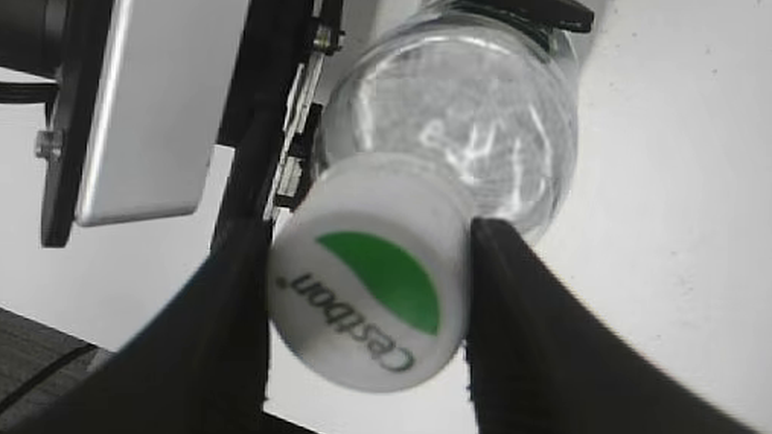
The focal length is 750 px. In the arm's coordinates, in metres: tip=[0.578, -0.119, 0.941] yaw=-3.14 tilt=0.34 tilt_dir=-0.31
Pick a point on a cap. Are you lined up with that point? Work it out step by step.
Cap: at (369, 297)
Going straight down, the gripper lands at: (372, 280)
Offset right in the image: about 0.004 m
Offset up in the image: about 0.006 m, after correcting for the viewing angle (in raw pixels, the point is below the landing spot)
Image right, in the arm's axes = (cos(yaw), sin(yaw)) = (cos(-3.14), sin(-3.14)) = (-1.000, -0.002)
Image up, in the arm's axes = (-sin(yaw), cos(yaw)) = (0.002, -1.000)
Move = offset right * image right + offset up * image up = 0.004 * (-1.000, -0.002) + 0.006 * (0.002, -1.000) = (-0.004, -0.006) m
Goal = tip + move = (0.578, -0.119) + (-0.004, -0.006) = (0.574, -0.125) m
Distance to move = sqrt((-0.004)^2 + (-0.006)^2) = 0.007 m
Lined up (within 0.02 m)? 0.007 < 0.02, so yes
